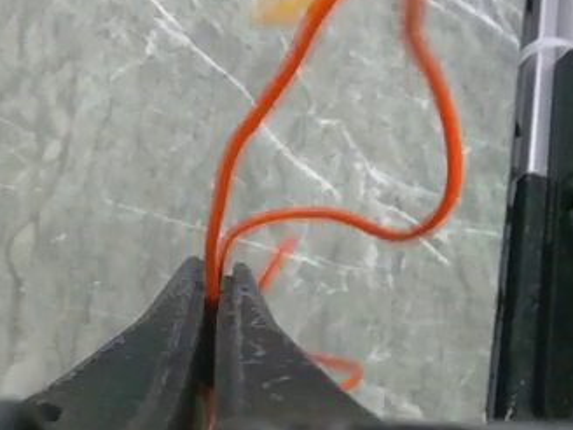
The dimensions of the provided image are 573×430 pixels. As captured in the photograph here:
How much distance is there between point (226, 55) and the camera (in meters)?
0.332

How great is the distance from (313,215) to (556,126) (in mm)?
139

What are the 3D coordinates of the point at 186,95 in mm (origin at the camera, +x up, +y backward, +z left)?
(51, -317, 43)

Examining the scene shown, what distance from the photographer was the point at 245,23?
34.3 centimetres

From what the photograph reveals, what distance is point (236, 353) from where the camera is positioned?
96 mm

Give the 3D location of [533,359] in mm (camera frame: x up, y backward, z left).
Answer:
(-59, -316, -101)

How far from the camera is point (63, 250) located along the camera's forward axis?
0.273 m

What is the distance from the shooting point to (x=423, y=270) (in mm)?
321

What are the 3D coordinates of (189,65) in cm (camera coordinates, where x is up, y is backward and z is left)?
(6.5, -32.4, 4.2)

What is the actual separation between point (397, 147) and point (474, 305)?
7.7 centimetres

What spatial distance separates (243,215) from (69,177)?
70 mm

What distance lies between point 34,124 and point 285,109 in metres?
0.107

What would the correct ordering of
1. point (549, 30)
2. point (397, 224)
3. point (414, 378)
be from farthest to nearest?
point (549, 30) > point (397, 224) > point (414, 378)

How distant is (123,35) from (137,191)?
0.074 m

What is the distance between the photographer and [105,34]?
0.316 metres

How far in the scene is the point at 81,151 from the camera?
29.1cm

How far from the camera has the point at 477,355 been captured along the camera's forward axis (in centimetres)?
31.3

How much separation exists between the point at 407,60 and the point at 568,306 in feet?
0.444

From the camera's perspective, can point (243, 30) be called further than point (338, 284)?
Yes

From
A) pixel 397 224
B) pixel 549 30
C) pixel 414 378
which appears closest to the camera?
pixel 414 378

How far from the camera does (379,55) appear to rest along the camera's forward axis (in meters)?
0.362

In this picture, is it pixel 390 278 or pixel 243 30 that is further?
pixel 243 30

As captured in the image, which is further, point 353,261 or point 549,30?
point 549,30
